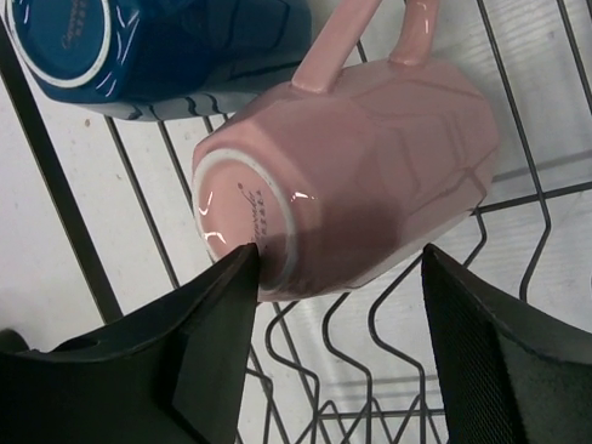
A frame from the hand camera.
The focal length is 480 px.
The gripper must shift which way to line up with the dish rack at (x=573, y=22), left or right? Answer: Right
How far must the arm move sideways so the gripper is aligned with the blue mug? Answer: Left 62 mm
How far is the dish rack from me, looking through this camera? Answer: Around 218 mm
Would the hand remain short of the blue mug following a 100 mm forward move along its axis? Answer yes or no. Answer: No
